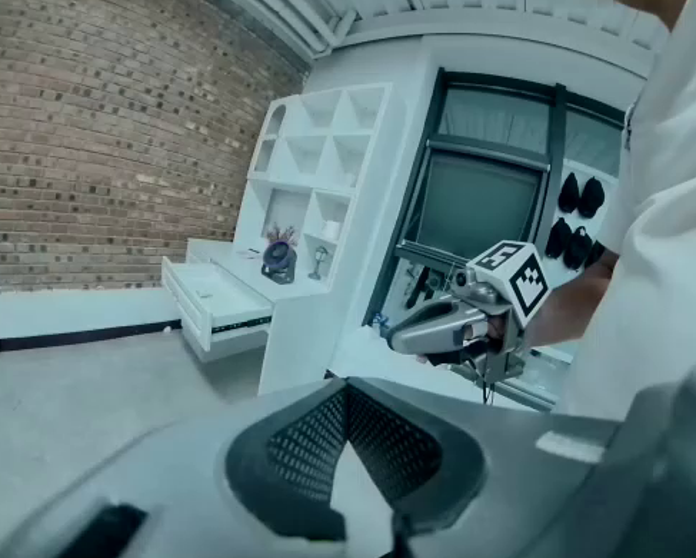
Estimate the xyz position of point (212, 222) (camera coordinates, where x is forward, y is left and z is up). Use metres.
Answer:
(1.471, 1.055, 0.440)

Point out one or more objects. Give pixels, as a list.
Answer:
- drawer (206, 302)

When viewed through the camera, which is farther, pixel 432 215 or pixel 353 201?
pixel 432 215

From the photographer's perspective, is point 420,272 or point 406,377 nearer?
point 406,377

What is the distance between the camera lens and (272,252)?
3.268ft

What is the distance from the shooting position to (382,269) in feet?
5.15

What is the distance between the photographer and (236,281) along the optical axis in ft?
3.15

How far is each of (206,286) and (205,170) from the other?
0.94 metres

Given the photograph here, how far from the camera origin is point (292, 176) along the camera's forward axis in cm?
145.7

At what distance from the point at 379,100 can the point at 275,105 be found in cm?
83.5

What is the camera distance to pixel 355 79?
1.37 meters

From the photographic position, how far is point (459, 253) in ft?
4.84

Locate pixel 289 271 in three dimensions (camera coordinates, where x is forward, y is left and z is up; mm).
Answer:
(995, 277, 37)

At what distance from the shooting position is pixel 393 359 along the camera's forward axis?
1384mm

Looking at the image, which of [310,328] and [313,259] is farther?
[313,259]

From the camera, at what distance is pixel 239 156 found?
1440 millimetres

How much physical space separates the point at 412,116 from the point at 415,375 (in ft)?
5.42

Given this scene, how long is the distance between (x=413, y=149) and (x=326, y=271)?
104.5 centimetres
